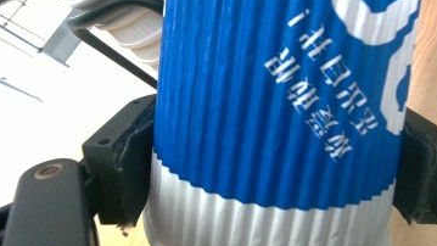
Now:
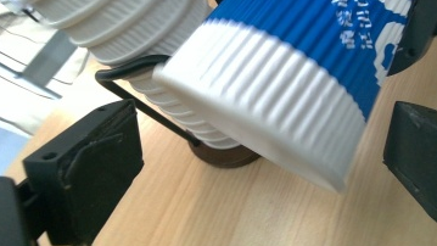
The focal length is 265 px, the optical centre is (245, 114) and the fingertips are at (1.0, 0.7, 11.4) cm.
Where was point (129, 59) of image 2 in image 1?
out of view
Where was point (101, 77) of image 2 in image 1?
[72, 24]
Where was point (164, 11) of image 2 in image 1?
out of view
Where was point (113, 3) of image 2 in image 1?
out of view
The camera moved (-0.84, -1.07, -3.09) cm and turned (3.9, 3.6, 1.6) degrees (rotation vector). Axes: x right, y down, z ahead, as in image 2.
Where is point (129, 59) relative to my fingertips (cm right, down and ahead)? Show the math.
Same point in image 1: out of view, so can't triangulate
Depth by eye: about 14.4 cm
Right of the camera = (x - centre x) * depth / focal length = (129 - 245) * 14.4 / 265 = -6.3 cm
Down from the camera = (y - centre y) * depth / focal length = (59 - 114) * 14.4 / 265 = -3.0 cm
From the fingertips = (right, down, depth) - fingertips = (-6.3, -3.0, 14.4) - (1.0, 0.7, 11.4) = (-7.3, -3.7, 3.0) cm
Is that point where the fingertips would close? no
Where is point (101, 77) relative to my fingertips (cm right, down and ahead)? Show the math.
Same point in image 1: (72, 24)
Lens distortion: small
Corrected for the turn = (72, 24) rotated by (-3.9, -3.6, -1.6) degrees = (49, 45)
Disparity in x = 49 - 101 = -52 px
Pixels from centre = 49 - 245 = -196 px
Depth = (focal length * move right - pixels from centre * move ahead) / disparity = (265 * (-0.84) - (-196) * (-3.09)) / (-52) = (-222.6 - 605.64) / (-52) = -828.24 / (-52) = 15.9 cm
Right of the camera = (x - centre x) * depth / focal length = (101 - 245) * 15.9 / 265 = -8.6 cm
Down from the camera = (y - centre y) * depth / focal length = (77 - 114) * 15.9 / 265 = -2.2 cm
From the fingertips = (right, down, depth) - fingertips = (-8.6, -2.2, 15.9) - (1.0, 0.7, 11.4) = (-9.6, -2.9, 4.5) cm
Is that point where the fingertips would close? no
